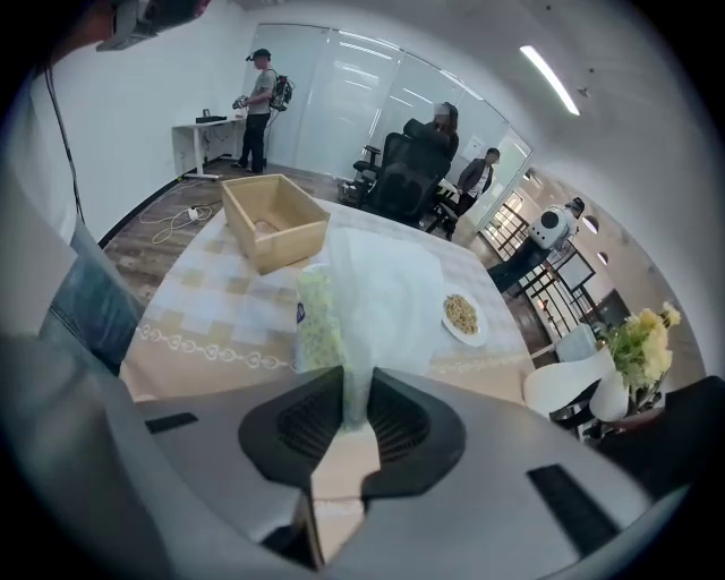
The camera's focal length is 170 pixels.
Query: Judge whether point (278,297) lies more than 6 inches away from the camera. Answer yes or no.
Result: Yes
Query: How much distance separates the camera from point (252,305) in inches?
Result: 8.2 inches
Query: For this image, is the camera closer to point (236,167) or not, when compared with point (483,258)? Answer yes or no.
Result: Yes
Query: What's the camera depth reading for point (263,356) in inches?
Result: 7.0 inches
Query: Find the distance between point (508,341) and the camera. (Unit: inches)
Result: 13.4 inches
